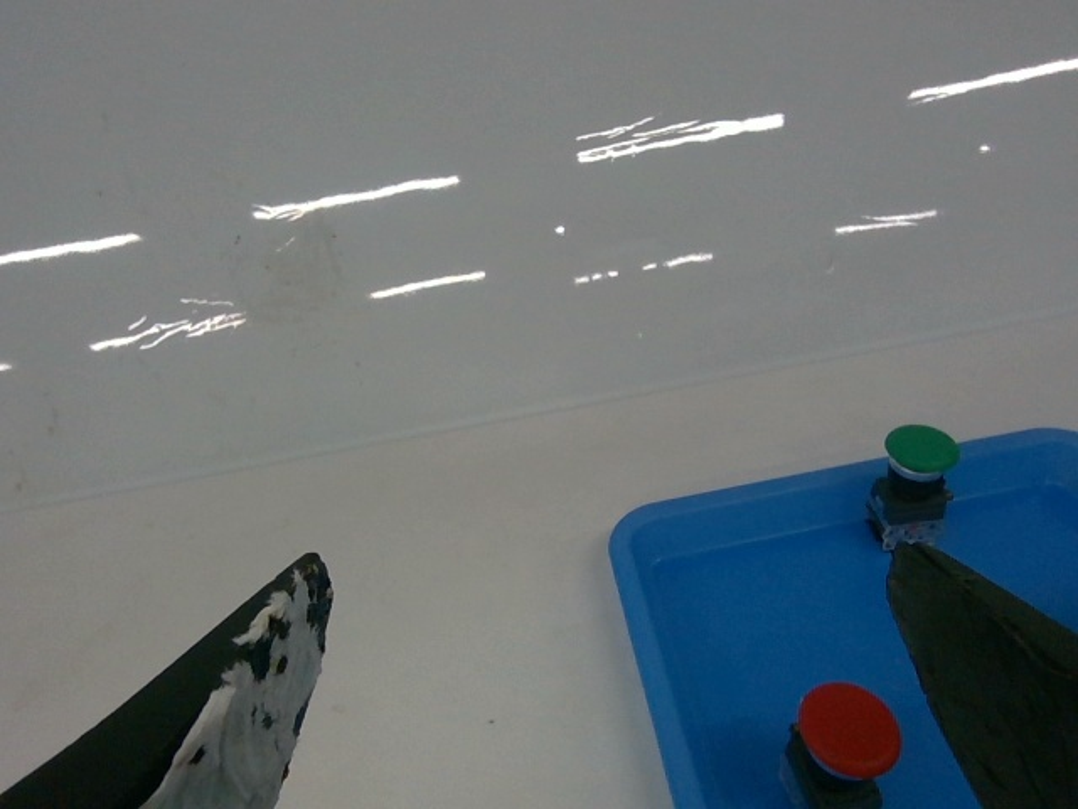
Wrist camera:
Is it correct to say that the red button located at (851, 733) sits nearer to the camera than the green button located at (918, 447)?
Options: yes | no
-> yes
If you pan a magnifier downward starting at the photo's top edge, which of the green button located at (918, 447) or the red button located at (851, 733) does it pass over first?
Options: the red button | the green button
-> the green button
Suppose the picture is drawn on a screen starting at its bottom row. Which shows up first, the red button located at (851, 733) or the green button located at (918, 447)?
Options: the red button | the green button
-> the red button
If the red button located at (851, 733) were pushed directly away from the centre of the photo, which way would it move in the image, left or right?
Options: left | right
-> right
